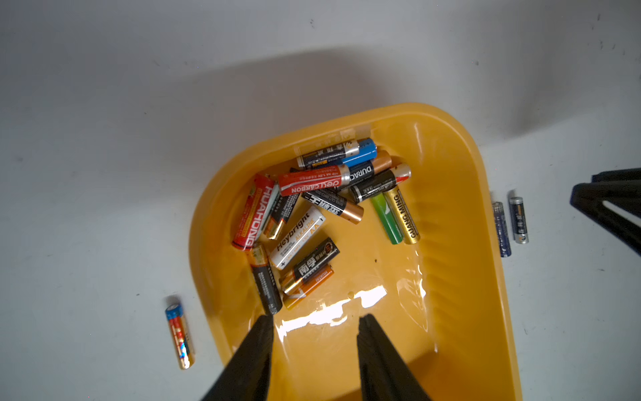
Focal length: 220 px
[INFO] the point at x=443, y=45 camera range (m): 0.19
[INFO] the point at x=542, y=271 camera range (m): 0.23
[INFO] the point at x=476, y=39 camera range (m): 0.19
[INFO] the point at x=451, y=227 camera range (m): 0.16
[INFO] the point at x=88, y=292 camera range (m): 0.15
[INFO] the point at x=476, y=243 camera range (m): 0.14
